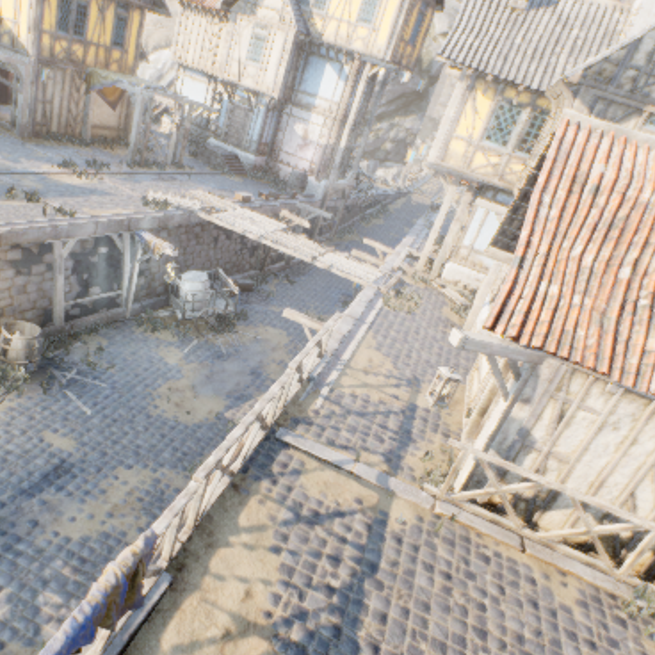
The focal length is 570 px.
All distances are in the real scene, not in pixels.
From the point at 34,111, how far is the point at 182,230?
28.6 ft

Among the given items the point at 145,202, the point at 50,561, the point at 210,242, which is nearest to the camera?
the point at 50,561

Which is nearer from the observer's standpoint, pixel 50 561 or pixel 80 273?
pixel 50 561

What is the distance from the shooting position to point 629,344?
860 cm

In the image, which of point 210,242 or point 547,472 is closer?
point 547,472

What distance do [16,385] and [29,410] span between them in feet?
3.03

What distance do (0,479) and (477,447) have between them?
915 centimetres

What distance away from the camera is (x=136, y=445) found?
42.8 ft

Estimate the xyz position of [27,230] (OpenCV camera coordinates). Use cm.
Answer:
(-773, -246, 1415)

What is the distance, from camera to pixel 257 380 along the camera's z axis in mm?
17907

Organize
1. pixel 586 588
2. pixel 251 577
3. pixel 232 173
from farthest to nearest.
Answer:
pixel 232 173 > pixel 586 588 > pixel 251 577

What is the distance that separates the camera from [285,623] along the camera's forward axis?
6203mm

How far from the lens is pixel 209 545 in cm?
684

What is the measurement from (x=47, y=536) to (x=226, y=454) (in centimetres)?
516

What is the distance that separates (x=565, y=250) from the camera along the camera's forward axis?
9.14m

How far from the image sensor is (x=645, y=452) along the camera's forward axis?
28.4 ft

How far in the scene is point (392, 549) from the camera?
26.1 ft

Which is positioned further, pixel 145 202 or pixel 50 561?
pixel 145 202

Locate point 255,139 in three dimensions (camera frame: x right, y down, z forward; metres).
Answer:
(-3.94, -9.76, 30.57)

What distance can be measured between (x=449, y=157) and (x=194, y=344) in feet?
35.2

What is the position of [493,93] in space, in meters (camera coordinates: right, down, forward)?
(5.22, -7.43, 19.57)

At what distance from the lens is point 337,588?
6950 millimetres

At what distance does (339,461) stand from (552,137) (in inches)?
267
